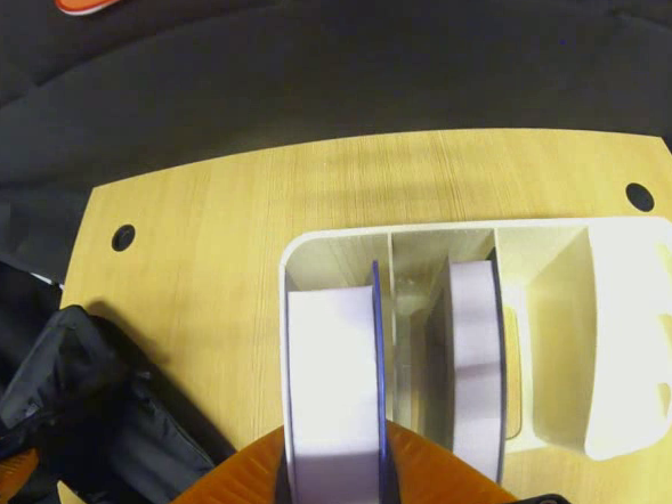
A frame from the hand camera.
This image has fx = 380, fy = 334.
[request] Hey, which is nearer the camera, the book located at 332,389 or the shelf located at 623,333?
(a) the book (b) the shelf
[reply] a
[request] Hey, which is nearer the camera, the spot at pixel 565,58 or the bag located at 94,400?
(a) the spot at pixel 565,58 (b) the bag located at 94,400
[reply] a
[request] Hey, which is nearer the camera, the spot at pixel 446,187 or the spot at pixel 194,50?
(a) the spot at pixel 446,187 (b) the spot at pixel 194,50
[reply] b
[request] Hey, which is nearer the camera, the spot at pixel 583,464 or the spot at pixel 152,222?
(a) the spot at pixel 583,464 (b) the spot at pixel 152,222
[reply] a
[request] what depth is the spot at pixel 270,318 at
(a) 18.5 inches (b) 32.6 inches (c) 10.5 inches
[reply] a
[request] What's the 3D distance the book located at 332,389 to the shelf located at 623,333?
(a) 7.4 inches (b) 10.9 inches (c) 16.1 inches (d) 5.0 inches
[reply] b
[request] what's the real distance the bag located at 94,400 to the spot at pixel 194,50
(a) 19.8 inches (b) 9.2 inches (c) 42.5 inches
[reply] a
